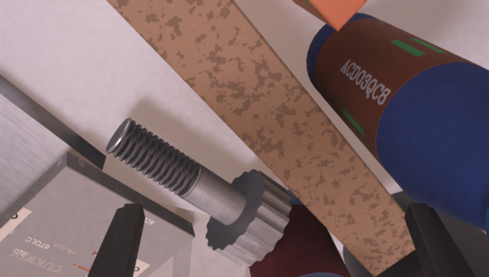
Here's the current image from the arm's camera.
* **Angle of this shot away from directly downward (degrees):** 28°
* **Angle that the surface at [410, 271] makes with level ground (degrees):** 89°
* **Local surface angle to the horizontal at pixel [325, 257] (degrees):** 90°
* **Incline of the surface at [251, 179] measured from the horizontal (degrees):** 90°
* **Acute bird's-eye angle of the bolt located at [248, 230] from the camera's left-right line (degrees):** 41°
